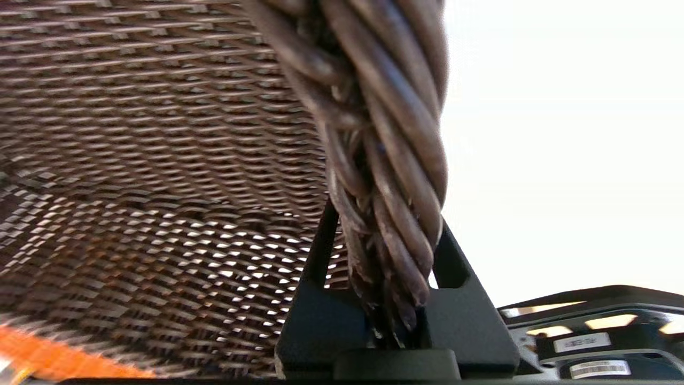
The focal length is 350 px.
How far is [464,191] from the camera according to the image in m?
0.233

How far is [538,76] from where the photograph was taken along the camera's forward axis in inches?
6.85

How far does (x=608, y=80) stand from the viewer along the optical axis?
0.169 m

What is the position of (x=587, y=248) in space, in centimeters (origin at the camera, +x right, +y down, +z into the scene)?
(17.7, 3.9, 24.8)

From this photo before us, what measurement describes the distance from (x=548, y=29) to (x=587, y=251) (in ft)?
0.557

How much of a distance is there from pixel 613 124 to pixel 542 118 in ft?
0.119

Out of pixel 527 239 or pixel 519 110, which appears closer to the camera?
pixel 519 110

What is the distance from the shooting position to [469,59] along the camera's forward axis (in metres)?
0.173

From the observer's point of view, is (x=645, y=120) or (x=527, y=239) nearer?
(x=645, y=120)

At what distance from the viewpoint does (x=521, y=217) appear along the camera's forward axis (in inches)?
9.42

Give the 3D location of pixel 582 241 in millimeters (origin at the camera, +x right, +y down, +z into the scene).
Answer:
(171, 33, 244)

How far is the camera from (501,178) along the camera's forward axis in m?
0.221

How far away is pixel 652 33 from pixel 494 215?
0.128 metres

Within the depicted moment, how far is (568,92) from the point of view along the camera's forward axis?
6.97 inches

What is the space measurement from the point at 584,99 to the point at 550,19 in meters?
0.048

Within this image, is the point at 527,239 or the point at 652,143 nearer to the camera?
the point at 652,143

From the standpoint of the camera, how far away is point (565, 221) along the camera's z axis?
0.234 m

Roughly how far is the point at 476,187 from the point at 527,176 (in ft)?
0.102

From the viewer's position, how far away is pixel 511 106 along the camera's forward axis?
0.188m

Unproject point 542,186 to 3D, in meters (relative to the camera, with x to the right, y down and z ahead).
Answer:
(0.127, -0.005, 0.219)

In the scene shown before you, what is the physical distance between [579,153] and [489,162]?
0.049 metres
